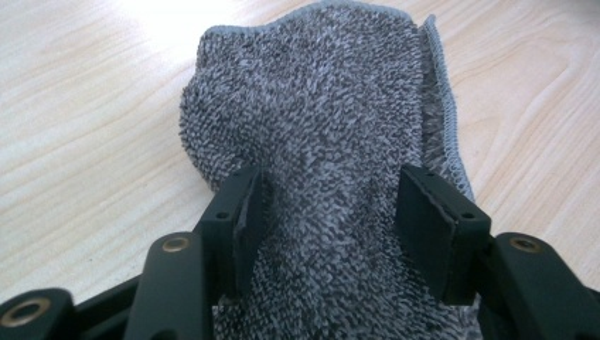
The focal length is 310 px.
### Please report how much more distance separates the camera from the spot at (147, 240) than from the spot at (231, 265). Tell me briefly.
Something like 5.9 cm.

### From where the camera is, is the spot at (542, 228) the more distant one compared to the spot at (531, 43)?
No

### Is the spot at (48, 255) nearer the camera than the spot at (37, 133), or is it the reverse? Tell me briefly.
the spot at (48, 255)

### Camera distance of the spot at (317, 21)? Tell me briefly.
11.2 cm, roughly.

